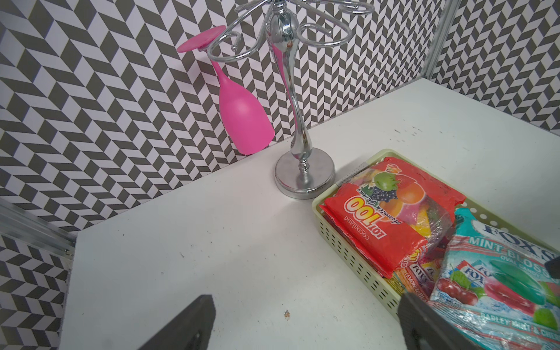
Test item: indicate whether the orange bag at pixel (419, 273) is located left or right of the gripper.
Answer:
Looks like right.
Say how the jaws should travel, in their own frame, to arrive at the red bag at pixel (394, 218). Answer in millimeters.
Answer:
Measured from the fingertips in gripper coordinates, the red bag at pixel (394, 218) lies 135 millimeters to the right, 71 millimeters down and 164 millimeters forward.
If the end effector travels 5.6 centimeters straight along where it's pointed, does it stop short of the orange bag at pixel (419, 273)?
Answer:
yes
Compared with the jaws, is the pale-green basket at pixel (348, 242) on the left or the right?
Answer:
Looks like right.
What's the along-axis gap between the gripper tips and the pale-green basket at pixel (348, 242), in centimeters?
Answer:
Approx. 16.3 centimeters.
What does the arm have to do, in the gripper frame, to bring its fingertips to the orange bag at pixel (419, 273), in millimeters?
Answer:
In the gripper's own frame, the offset from the fingertips to the orange bag at pixel (419, 273) is 159 millimeters to the right, 121 millimeters down and 120 millimeters forward.
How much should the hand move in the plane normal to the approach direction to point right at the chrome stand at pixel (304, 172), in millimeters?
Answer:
Go 20 millimeters to the right and 90 millimeters down.
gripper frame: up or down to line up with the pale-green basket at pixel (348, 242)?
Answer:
Move the gripper down.
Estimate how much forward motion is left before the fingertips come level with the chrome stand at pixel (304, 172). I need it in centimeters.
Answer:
Roughly 36.2 centimeters ahead of the tips.
